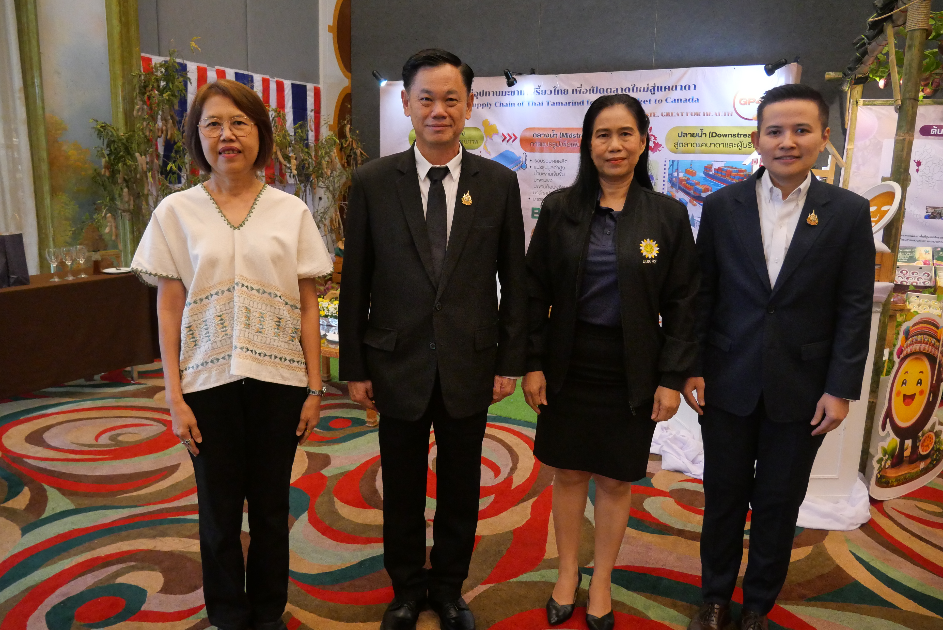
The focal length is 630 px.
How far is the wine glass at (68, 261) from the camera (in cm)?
403.0
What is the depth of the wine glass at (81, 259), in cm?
417.0
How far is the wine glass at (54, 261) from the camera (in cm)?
390.0
